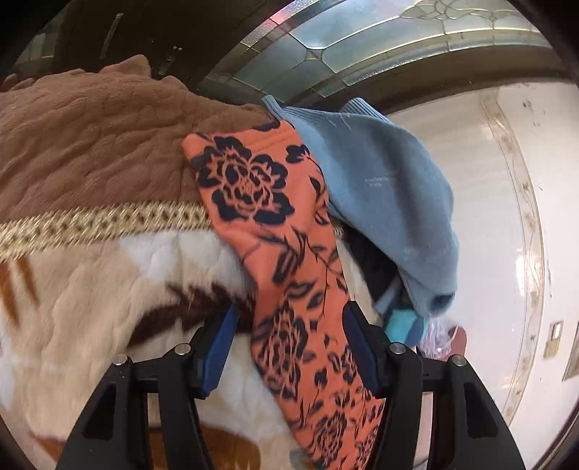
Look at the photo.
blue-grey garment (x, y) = column 391, row 188
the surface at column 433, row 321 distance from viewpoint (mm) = 517
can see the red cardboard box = NO.
